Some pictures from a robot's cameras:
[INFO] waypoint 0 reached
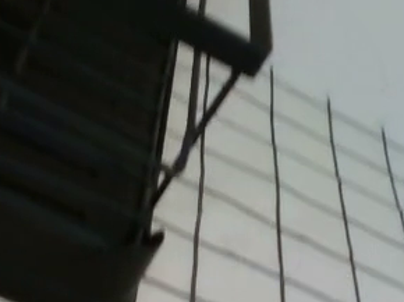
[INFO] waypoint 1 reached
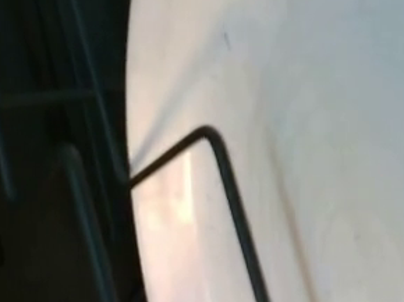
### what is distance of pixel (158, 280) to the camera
0.242 metres.

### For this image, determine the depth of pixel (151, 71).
0.219 metres.

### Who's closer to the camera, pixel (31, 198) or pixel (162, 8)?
Pixel (162, 8).

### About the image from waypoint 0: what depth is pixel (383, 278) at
0.420 metres.

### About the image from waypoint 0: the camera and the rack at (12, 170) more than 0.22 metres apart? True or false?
True.

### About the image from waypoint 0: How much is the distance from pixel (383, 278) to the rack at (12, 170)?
0.198 metres.

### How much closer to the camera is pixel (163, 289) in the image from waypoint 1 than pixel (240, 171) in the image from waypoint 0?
0.185 metres.

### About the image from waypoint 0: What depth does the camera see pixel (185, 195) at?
0.389 metres.

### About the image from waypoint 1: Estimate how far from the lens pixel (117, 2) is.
0.274 metres.

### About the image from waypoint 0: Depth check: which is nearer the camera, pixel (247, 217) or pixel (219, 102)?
Pixel (219, 102).

